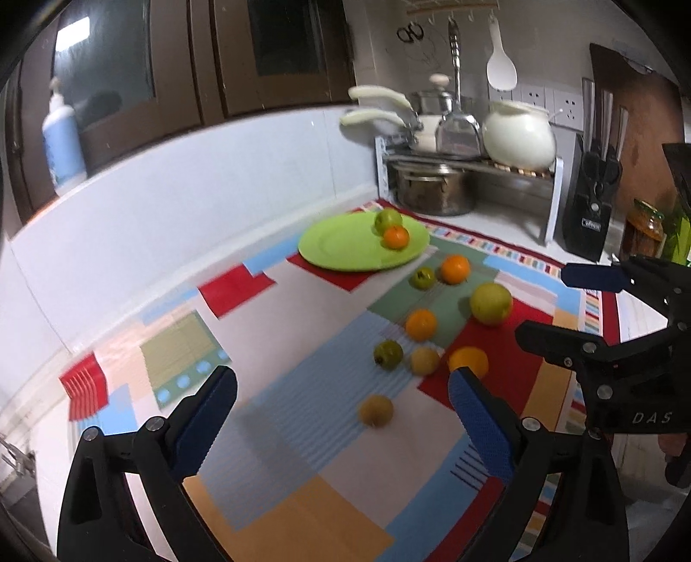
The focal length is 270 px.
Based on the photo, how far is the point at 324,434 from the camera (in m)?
0.199

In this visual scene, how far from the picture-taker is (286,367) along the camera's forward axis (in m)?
0.263

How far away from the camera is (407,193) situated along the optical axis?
54.4cm

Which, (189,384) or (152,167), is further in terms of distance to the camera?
(152,167)

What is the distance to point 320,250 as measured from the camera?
433 millimetres

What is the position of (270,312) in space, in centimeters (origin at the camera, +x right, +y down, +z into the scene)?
(-9.5, 2.5, 33.9)

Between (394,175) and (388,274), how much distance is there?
34.3 centimetres

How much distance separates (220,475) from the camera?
0.550 ft

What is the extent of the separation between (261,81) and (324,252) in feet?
1.213

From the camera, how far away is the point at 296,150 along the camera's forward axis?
0.433m

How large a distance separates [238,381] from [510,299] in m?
0.303

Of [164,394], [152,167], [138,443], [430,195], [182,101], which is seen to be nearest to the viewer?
[138,443]

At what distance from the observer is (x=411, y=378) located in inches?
9.20

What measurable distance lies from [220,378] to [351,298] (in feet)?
0.851

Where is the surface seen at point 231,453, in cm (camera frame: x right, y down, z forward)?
(-9.7, 14.0, 18.6)

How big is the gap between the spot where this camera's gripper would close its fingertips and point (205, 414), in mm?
72

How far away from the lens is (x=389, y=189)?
0.606 meters

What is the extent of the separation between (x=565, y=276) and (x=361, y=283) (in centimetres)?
26.1

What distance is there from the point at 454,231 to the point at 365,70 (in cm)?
46.3

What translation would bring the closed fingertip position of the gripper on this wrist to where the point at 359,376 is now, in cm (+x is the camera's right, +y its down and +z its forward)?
(1.7, 4.5, 11.4)

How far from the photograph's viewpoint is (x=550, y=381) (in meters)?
0.194

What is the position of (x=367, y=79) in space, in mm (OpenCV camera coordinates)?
(62, -531, 502)

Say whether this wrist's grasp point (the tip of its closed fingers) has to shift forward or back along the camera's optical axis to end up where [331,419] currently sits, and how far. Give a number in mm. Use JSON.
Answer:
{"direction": "forward", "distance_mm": 79}

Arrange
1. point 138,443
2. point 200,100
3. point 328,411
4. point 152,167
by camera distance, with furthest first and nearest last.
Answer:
1. point 200,100
2. point 152,167
3. point 328,411
4. point 138,443

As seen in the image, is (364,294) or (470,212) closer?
(364,294)

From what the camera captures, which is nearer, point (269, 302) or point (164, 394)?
point (164, 394)

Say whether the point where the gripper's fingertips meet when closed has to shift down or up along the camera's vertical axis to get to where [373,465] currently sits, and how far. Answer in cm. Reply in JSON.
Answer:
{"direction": "down", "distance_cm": 9.7}
